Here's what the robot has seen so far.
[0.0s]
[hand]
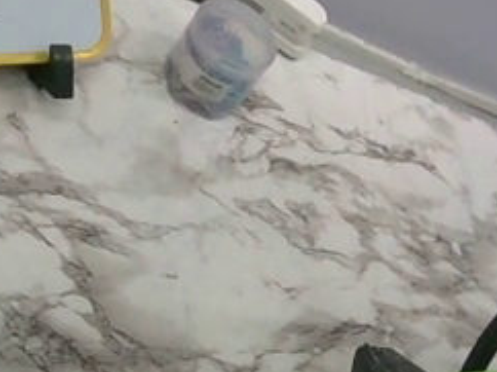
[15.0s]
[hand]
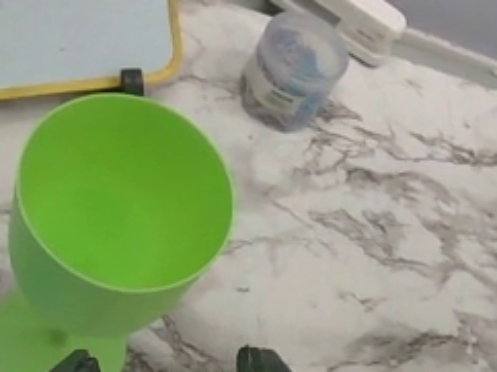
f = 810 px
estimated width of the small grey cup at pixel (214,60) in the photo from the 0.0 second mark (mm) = 55
